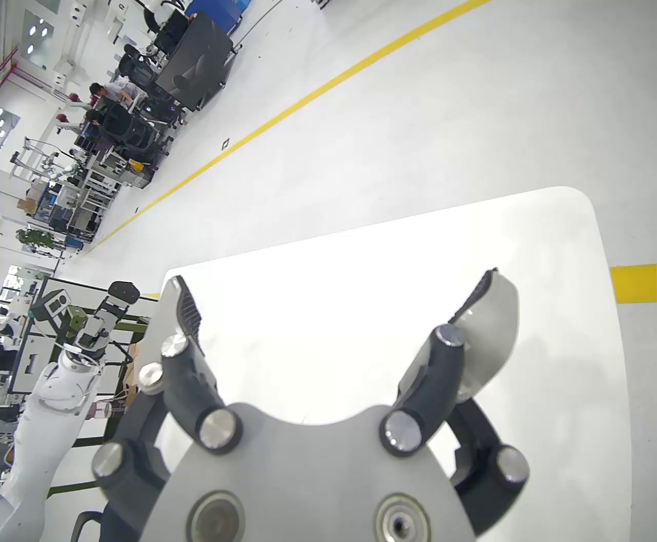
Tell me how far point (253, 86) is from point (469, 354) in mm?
3143

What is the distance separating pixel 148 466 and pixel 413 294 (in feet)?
0.99

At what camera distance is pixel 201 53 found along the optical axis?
2.49 m

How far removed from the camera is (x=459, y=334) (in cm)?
7.3

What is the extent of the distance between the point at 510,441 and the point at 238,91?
344.9 centimetres

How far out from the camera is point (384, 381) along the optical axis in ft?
1.00

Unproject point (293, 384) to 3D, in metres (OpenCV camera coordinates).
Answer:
(-0.039, 0.202, 0.389)

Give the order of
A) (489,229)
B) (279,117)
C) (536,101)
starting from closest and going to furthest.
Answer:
(489,229) < (536,101) < (279,117)

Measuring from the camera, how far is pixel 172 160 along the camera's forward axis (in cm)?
341.4

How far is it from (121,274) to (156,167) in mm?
1735

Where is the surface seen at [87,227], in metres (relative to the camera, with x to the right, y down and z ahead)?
(-4.603, -0.645, 4.667)

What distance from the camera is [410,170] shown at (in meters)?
1.07

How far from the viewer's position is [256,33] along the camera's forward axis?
123.41 inches

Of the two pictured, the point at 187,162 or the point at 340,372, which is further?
the point at 187,162

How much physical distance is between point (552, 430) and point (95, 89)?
4.93m

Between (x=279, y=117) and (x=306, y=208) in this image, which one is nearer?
(x=306, y=208)

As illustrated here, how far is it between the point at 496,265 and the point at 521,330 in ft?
0.24

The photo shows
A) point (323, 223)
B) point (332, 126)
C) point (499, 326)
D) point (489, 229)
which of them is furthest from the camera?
point (332, 126)

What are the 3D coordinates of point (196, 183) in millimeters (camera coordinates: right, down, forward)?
(-1294, -815, 2575)

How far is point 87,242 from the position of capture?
4.89 m

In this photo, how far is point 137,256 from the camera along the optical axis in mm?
3000

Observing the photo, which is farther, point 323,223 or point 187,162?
point 187,162

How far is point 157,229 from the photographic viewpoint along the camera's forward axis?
2843 mm
